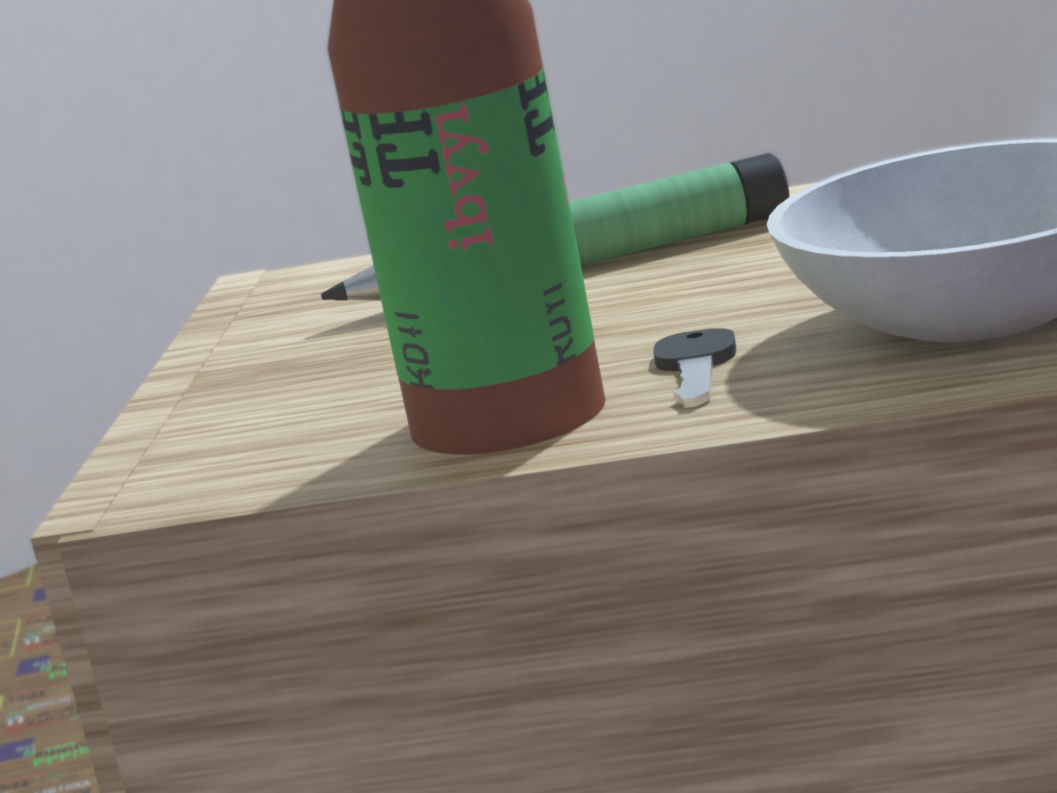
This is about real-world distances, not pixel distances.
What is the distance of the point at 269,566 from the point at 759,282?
0.155m

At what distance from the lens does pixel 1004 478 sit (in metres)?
0.470

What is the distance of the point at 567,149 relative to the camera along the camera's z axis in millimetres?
4527

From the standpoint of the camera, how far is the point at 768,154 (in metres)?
0.625

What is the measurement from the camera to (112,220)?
3.976 metres

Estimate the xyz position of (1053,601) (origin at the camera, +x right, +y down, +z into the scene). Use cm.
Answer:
(10.8, 4.2, 47.8)

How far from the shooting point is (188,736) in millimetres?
505

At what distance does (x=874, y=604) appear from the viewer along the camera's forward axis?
1.580ft

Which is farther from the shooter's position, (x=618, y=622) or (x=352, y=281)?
(x=352, y=281)

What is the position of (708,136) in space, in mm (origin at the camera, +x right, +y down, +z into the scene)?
(367, -530, 4734)

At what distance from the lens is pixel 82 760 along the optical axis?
126.52 inches

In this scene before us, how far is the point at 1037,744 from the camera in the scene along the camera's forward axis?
489 mm

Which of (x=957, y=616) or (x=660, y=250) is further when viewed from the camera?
(x=660, y=250)

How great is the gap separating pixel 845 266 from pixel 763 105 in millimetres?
4380

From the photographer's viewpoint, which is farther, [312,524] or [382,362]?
[382,362]

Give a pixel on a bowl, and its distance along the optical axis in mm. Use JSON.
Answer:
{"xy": [932, 218], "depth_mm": 549}

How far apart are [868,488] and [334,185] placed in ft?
12.464

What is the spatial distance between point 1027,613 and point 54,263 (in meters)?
3.572
